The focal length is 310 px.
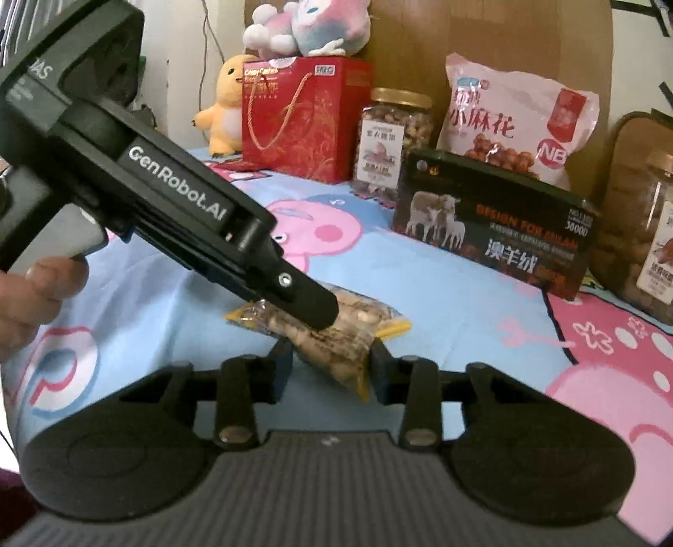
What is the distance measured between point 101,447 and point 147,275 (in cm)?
20.2

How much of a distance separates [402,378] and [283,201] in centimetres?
30.8

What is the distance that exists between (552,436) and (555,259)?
9.30 inches

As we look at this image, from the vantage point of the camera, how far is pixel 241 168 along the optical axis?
49.2 cm

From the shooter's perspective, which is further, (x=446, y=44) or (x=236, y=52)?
(x=236, y=52)

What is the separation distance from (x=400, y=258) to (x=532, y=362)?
141mm

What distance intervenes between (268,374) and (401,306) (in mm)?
131

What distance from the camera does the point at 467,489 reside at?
3.9cm

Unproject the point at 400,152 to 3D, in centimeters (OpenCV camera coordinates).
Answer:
(9.6, -15.3, 38.2)

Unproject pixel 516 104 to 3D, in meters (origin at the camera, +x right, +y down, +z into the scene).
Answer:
(0.251, -0.218, 0.317)

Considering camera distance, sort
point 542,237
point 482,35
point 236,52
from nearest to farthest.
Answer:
point 542,237 → point 482,35 → point 236,52

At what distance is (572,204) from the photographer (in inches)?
7.76

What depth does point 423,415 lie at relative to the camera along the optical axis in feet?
0.208

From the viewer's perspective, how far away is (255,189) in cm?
39.9

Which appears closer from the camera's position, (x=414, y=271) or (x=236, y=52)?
(x=414, y=271)

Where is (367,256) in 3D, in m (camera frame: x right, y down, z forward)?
(0.034, -0.011, 0.262)

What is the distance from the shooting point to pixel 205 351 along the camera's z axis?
0.160m

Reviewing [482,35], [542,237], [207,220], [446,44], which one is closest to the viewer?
[207,220]

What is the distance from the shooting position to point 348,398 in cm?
14.2

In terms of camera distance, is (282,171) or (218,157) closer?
(282,171)

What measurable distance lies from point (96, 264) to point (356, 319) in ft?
0.767

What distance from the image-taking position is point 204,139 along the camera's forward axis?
77.9 cm

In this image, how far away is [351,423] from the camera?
13.0 cm
